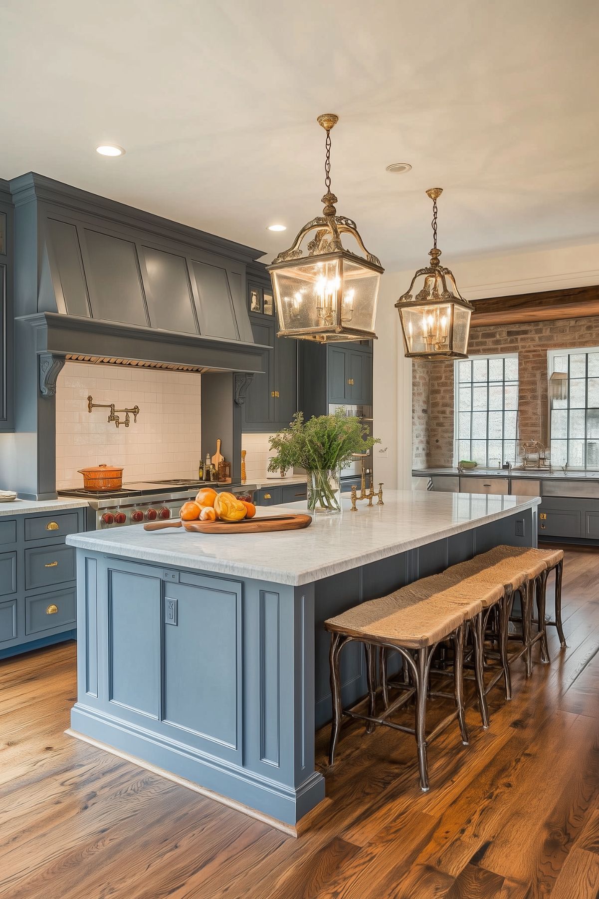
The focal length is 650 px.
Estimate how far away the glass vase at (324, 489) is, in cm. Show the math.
Edges: (324, 471), (324, 514)
Actual span ≈ 22.4 cm
Span in pixels = 514 - 471 = 43 px
Distance from the camera = focal length × actual span / span in pixels = 650 × 22.4 / 43 = 338.6 cm
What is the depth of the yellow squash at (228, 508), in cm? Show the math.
Edges: (213, 507), (246, 507)
Actual span ≈ 15.4 cm
Span in pixels = 246 - 213 = 33 px
Distance from the camera = focal length × actual span / span in pixels = 650 × 15.4 / 33 = 303.3 cm
